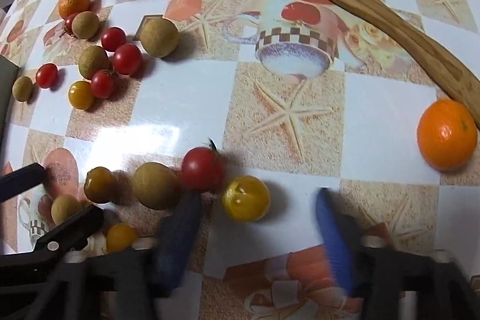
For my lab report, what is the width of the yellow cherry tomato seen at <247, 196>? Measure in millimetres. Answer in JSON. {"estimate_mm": 22}
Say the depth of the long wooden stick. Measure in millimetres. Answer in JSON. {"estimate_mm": 124}
